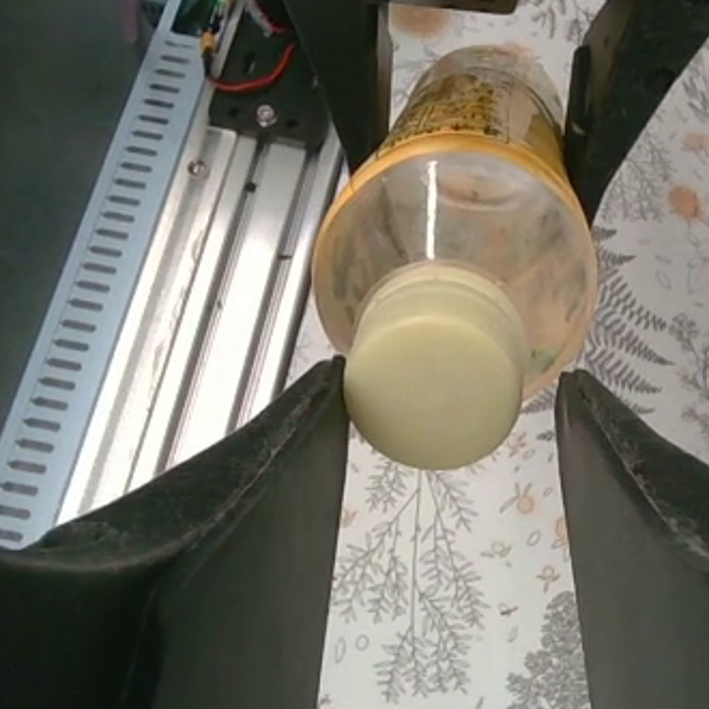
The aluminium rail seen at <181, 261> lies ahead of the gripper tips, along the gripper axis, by 23.2cm.
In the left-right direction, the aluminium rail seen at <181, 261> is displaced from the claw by 15.7cm left.
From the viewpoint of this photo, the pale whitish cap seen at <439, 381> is 13.8cm away.
